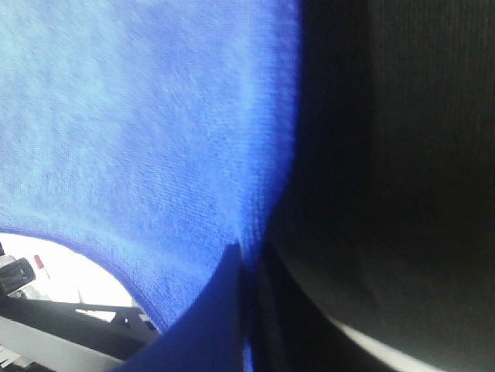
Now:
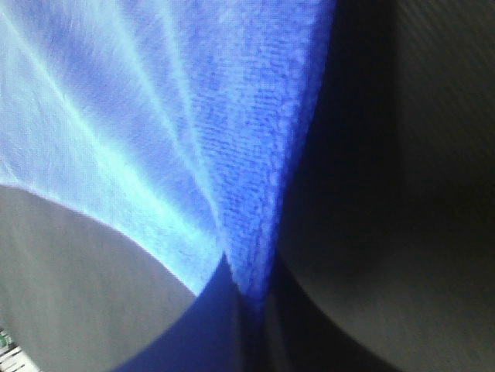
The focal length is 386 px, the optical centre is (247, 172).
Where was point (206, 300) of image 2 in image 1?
on the gripper
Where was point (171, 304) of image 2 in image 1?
out of view
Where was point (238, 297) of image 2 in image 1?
on the gripper
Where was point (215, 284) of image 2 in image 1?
on the gripper
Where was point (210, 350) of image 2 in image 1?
on the gripper
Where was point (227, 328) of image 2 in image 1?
on the gripper
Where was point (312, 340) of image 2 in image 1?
on the gripper
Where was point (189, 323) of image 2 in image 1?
on the gripper
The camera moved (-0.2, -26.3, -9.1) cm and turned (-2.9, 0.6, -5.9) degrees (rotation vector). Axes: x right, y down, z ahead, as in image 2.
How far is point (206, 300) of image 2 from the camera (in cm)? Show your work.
Same point in image 1: it moves with the camera, so can't triangulate
Depth by eye: about 8.4 cm
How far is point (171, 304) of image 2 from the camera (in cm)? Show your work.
Same point in image 1: out of view, so can't triangulate
Depth by eye: about 19.6 cm
